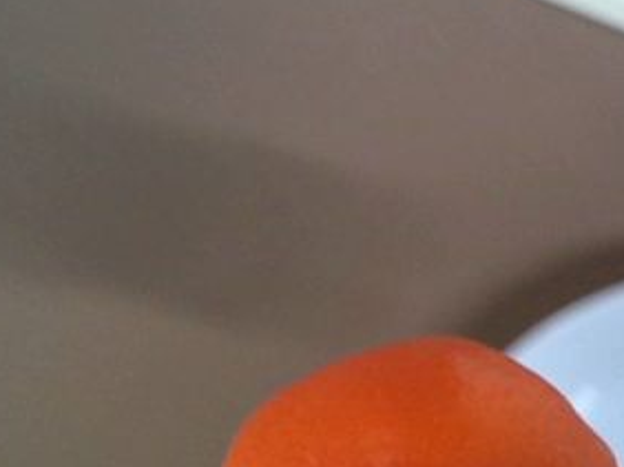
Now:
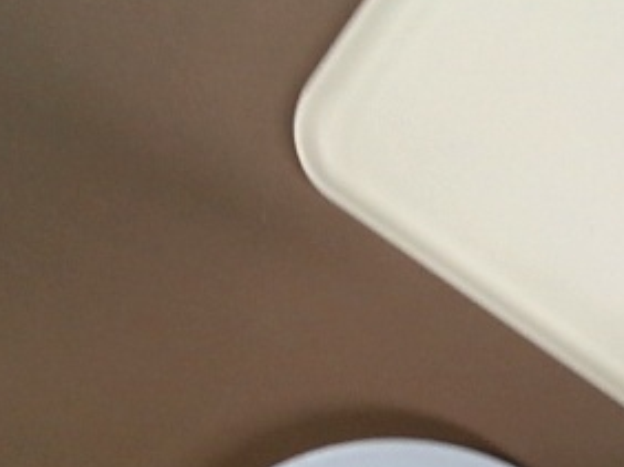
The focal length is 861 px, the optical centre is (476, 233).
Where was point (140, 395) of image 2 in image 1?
[342, 284]
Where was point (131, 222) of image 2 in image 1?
[277, 80]
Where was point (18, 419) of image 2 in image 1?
[215, 340]
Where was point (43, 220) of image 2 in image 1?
[174, 104]
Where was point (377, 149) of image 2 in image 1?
out of view
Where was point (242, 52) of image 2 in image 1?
out of view
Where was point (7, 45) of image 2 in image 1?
out of view
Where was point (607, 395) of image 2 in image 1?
out of view
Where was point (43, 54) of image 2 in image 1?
out of view
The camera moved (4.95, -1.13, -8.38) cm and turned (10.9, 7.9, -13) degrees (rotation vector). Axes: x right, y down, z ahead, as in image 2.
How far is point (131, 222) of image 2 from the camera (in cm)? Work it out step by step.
In image 1: (277, 80)
Lens distortion: small
Without the rotation = (277, 80) rotated by (-10.9, -7.9, 13) degrees = (176, 186)
Parallax in x = 176 - 131 = 45 px
Pixels from centre = 176 - 476 = -300 px
Depth = (focal length * move right - pixels from centre * move ahead) / parallax = (861 * 4.95 - (-300) * (-8.38)) / 45 = (4261.95 - 2514) / 45 = 1747.95 / 45 = 38.8 cm
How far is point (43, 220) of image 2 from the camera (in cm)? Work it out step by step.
In image 1: (174, 104)
Lens distortion: small
Without the rotation = (174, 104) rotated by (-10.9, -7.9, 13) degrees = (61, 184)
Parallax in y = 184 - 220 = -36 px
Pixels from centre = 184 - 233 = -49 px
Depth = (focal length * move down - pixels from centre * move ahead) / parallax = (861 * (-1.13) - (-49) * (-8.38)) / (-36) = (-972.93 - 410.62) / (-36) = -1383.55 / (-36) = 38.4 cm
